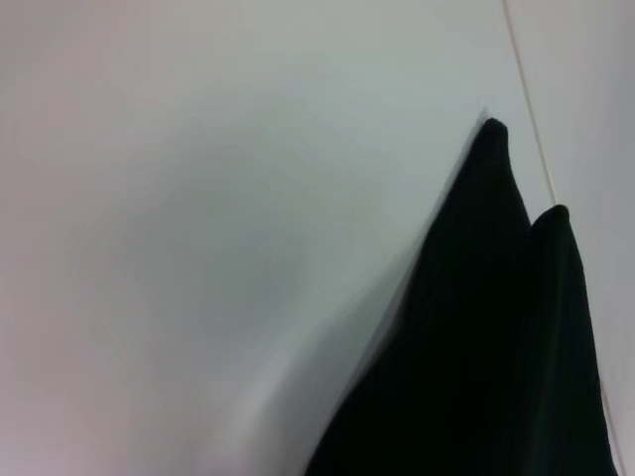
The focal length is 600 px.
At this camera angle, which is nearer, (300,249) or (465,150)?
(300,249)

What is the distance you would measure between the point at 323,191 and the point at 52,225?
9.0 cm

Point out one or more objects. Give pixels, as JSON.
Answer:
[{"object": "shirt", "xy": [496, 347]}]

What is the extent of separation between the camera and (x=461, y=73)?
0.27 m

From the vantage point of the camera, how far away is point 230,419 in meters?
0.16

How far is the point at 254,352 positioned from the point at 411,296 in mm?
87

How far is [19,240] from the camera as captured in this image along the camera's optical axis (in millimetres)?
117

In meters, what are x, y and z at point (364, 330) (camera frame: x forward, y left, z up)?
(0.210, -0.019, -0.031)

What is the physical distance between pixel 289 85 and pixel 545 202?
0.716 ft

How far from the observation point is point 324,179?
7.53 inches

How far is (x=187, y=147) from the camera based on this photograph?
0.486 ft

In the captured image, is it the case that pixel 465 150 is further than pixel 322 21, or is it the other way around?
pixel 465 150

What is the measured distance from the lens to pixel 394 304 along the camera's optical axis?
22.5 centimetres

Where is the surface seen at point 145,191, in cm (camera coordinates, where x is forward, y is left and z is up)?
(13.9, 3.8, 1.1)

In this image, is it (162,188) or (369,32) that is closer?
(162,188)

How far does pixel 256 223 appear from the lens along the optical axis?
16.7cm

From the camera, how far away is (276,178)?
17.3 cm
